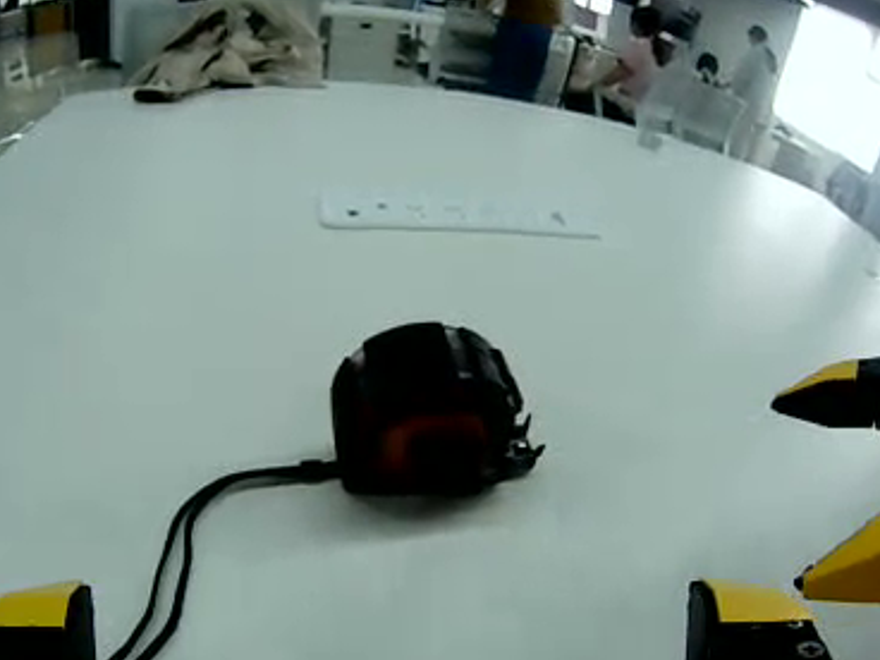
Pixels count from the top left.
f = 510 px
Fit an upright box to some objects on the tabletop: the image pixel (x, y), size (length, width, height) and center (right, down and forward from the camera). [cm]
- black tape measure: [426, 407], [10.8, 3.9, 8.5], [0.3, 4.7, 23.9] cm

